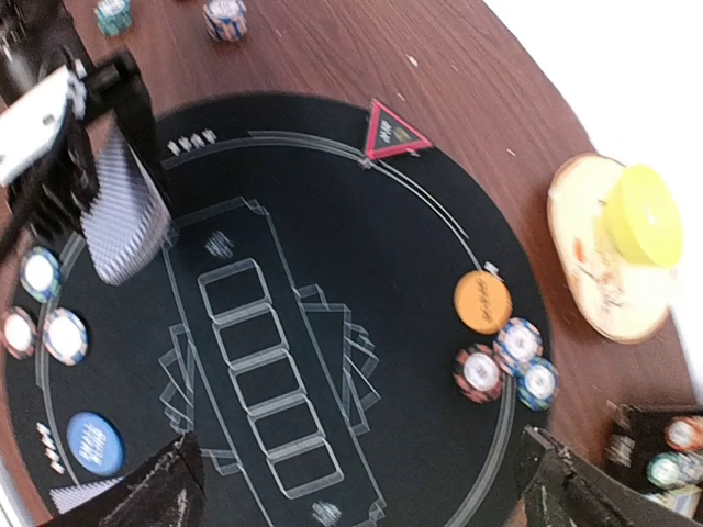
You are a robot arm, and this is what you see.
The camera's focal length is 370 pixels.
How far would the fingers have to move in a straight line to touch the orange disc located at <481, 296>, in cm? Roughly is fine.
My estimate: 23 cm.
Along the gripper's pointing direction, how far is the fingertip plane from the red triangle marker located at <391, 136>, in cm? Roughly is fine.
26 cm forward.
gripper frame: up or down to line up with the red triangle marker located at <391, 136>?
Shift up.
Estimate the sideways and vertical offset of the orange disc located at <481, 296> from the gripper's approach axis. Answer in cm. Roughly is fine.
Shift 10 cm right and 6 cm down.
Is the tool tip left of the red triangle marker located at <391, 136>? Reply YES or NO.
YES
